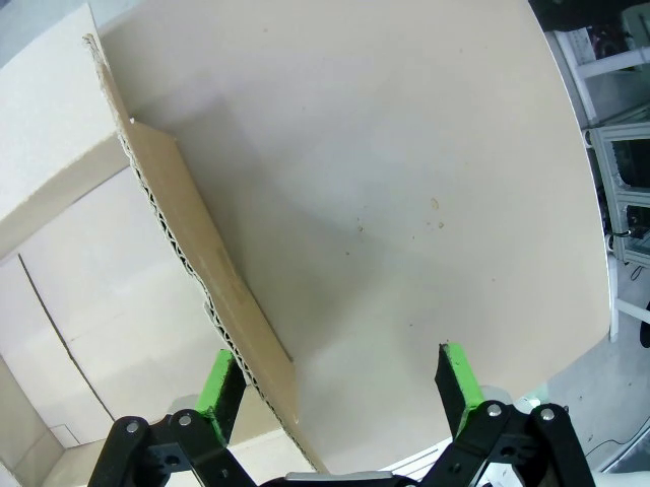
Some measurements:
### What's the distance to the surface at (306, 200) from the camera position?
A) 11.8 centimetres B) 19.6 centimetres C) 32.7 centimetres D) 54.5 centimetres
C)

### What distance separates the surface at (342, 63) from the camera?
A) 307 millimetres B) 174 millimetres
A)

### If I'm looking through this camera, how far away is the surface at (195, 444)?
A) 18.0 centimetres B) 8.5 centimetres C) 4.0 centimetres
B)

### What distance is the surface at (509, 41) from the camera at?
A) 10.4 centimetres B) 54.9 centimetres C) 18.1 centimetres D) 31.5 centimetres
D)

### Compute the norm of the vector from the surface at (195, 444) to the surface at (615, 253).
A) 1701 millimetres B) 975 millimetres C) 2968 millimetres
A)

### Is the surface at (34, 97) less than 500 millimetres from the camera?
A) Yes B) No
A)

